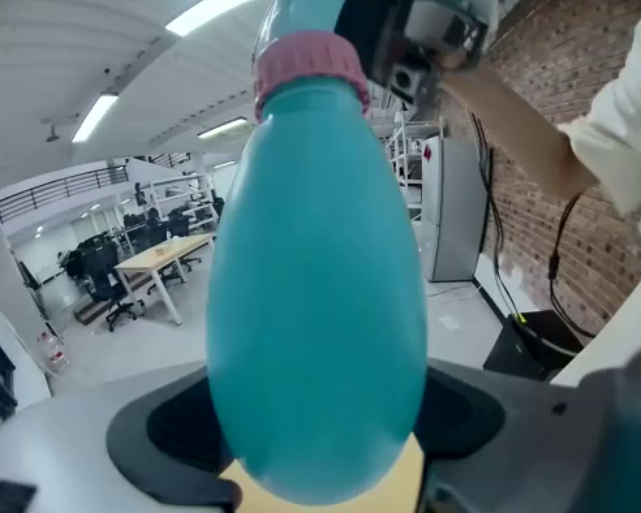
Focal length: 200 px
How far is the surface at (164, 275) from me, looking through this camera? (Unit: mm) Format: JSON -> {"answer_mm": 2850}
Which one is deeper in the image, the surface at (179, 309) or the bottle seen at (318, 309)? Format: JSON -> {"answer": "surface at (179, 309)"}
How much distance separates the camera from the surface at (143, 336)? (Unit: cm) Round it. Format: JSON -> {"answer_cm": 172}
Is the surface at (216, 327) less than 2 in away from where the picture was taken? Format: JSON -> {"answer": false}
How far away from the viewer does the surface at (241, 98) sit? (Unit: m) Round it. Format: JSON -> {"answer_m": 2.55}
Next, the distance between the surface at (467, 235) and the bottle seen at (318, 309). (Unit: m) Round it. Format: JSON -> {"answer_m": 2.31}
